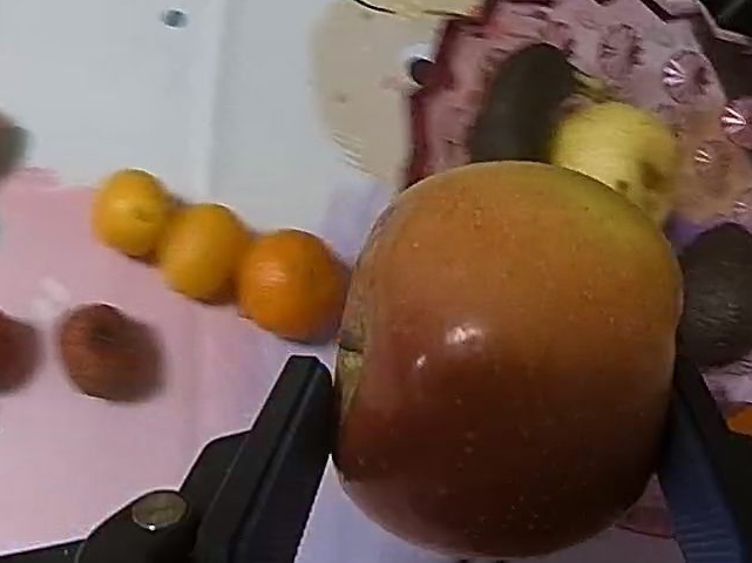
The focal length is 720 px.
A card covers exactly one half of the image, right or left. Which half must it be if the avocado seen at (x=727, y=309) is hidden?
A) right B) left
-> A
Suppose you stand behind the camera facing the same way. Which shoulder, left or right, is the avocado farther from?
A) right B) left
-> B
